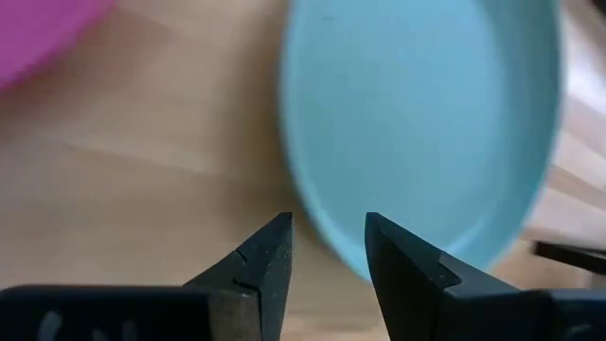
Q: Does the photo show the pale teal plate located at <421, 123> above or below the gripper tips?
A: above
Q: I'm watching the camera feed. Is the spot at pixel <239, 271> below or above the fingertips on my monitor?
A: below
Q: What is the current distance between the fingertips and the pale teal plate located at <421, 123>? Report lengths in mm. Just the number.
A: 81
